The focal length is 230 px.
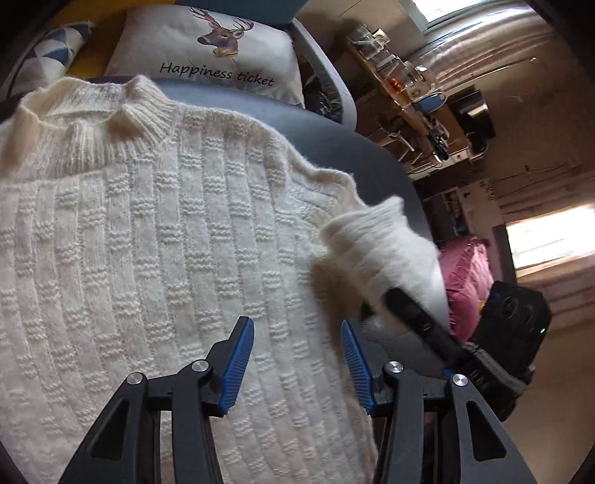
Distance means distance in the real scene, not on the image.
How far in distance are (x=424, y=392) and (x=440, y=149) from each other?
70.63 inches

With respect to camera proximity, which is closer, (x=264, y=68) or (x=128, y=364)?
(x=128, y=364)

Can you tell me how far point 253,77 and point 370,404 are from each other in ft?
2.002

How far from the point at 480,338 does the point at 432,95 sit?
5.641ft

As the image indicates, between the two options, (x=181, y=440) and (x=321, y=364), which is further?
(x=321, y=364)

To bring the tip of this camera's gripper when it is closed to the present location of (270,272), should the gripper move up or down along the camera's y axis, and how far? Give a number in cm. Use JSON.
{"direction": "up", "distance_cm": 2.6}

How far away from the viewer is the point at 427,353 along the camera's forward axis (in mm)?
359

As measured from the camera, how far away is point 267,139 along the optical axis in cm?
20.1

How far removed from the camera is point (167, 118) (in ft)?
0.472

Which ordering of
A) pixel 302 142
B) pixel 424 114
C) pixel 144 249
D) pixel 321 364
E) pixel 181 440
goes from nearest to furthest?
pixel 181 440 < pixel 144 249 < pixel 321 364 < pixel 302 142 < pixel 424 114

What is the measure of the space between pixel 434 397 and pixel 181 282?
0.495ft

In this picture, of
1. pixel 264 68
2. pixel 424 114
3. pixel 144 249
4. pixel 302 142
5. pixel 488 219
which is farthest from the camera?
pixel 488 219

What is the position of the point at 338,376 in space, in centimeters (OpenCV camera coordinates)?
(3.9, 11.0, 19.9)

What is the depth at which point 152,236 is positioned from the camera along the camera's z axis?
5.13 inches

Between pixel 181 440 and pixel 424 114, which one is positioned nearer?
pixel 181 440

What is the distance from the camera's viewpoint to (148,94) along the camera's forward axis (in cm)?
12.2

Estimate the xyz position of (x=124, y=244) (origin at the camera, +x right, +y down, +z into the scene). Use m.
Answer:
(-0.111, -0.011, 0.116)

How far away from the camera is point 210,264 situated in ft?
0.504

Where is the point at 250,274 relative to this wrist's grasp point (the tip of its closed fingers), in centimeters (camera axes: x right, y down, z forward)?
(-3.6, -2.5, 4.1)

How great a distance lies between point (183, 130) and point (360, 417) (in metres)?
0.335

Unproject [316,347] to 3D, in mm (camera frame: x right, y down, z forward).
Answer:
(17, 76, 192)

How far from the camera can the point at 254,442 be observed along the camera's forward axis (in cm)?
13.1

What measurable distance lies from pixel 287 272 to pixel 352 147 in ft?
0.875

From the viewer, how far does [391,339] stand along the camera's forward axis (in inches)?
11.19

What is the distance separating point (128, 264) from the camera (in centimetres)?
11.6

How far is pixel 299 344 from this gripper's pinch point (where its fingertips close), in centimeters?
6.2

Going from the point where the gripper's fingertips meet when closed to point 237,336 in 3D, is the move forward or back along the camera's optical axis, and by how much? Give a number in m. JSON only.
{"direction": "back", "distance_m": 0.030}
